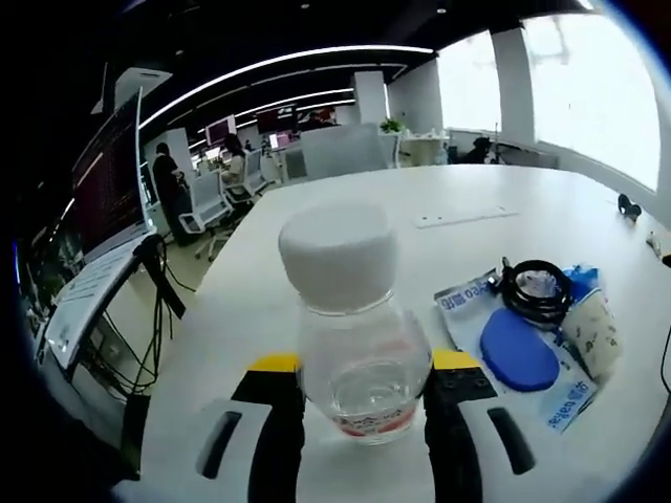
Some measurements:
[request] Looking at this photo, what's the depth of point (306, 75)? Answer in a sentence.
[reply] Relative to the camera, point (306, 75) sits at a depth of 3.88m.
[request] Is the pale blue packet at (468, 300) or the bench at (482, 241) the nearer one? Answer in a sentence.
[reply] Out of the pale blue packet at (468, 300) and the bench at (482, 241), closest to the camera is the pale blue packet.
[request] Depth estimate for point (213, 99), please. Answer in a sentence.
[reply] Seen from the camera, point (213, 99) lies at a depth of 3.28m.
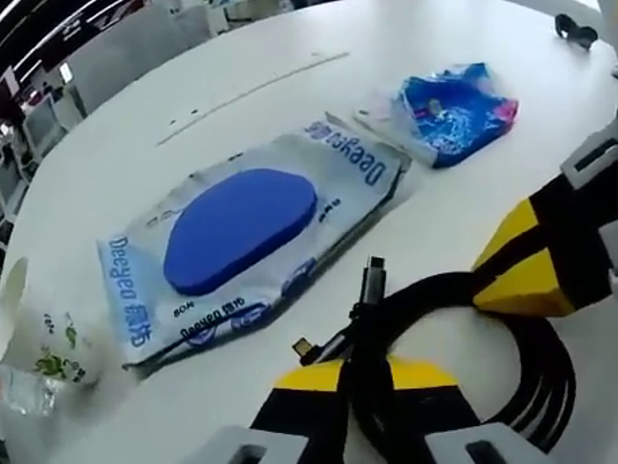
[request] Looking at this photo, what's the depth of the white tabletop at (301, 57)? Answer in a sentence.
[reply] Relative to the camera, the white tabletop at (301, 57) sits at a depth of 0.38m.
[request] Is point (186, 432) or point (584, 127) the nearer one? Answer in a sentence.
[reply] Out of point (186, 432) and point (584, 127), closest to the camera is point (186, 432).
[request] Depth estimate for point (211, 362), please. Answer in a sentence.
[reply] Seen from the camera, point (211, 362) lies at a depth of 0.14m.
